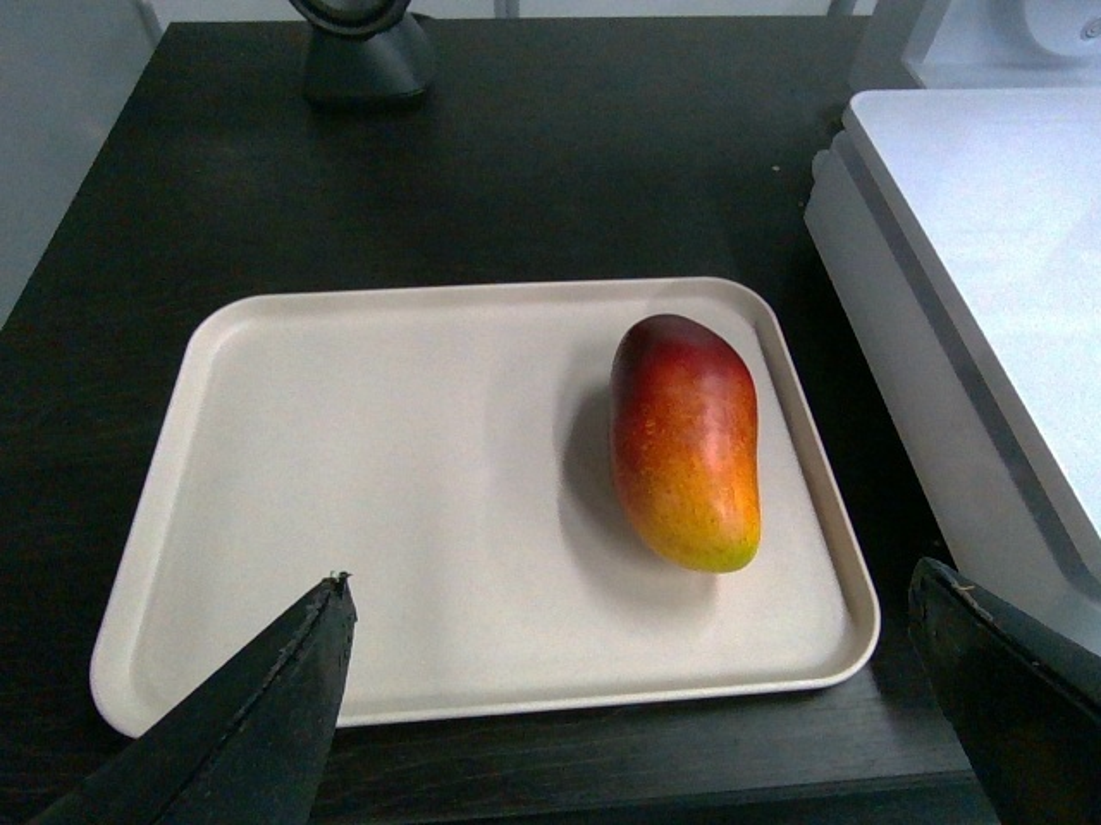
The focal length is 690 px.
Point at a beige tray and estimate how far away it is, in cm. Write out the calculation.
Pixel: (377, 464)
Endpoints: (134, 520), (835, 483)
Apparent span = √((835 − 134)² + (520 − 483)²) = 702 px
Physical span ≈ 30.1 cm
Distance from the camera = focal length × physical span / apparent span = 690 × 30.1 / 702 = 29.6 cm
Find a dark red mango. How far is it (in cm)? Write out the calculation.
Pixel: (685, 440)
Endpoints: (611, 447), (757, 441)
Apparent span = √((757 − 611)² + (447 − 441)²) = 146 px
Physical span ≈ 5.7 cm
Distance from the camera = focal length × physical span / apparent span = 690 × 5.7 / 146 = 26.9 cm
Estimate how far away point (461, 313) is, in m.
0.375
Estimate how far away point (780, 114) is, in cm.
50.5
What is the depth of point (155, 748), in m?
0.066
